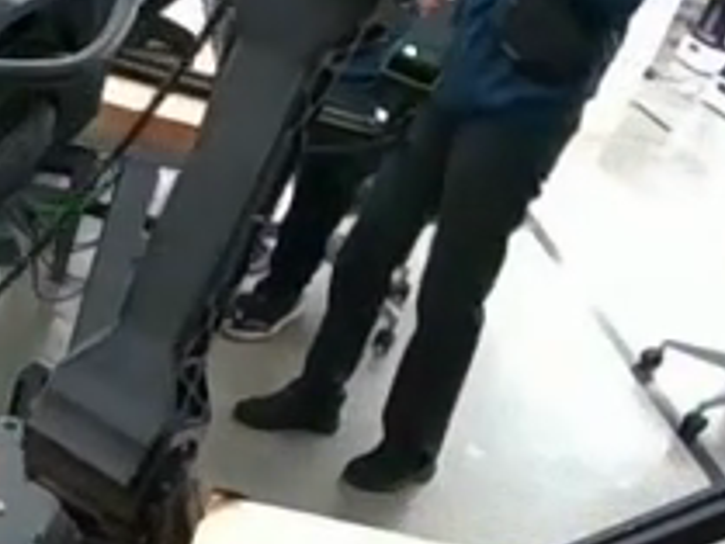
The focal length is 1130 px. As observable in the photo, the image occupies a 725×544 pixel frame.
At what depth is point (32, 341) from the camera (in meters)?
2.405

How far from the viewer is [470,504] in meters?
2.655

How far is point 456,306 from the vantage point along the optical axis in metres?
2.204

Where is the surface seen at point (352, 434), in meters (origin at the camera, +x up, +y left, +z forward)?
(-0.394, 0.032, 2.730)

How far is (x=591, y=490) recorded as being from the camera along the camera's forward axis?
2947 millimetres

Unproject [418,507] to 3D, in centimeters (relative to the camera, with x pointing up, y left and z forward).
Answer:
(-53.2, -11.9, 255.4)

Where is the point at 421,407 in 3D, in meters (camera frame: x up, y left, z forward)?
(-0.284, -0.114, 2.384)

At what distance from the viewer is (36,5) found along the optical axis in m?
0.294

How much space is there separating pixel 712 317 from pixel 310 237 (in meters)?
1.844

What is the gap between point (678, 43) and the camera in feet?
18.100

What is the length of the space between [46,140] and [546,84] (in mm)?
1701

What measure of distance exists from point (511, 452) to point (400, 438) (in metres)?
0.600

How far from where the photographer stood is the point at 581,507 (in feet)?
9.291

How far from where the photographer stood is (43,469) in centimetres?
53.3

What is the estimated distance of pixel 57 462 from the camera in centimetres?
52.3
